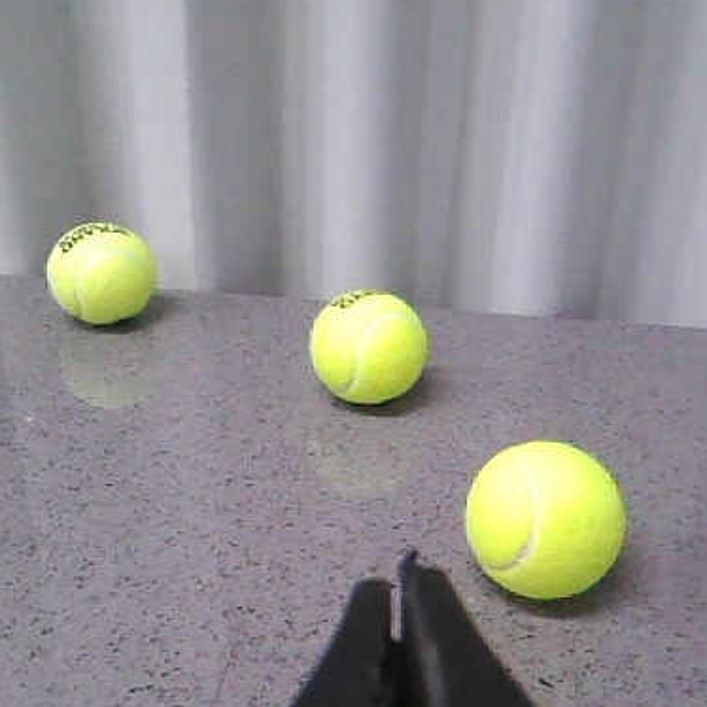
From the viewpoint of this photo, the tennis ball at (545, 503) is 36.9 cm away.
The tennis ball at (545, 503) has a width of 6.6 cm.
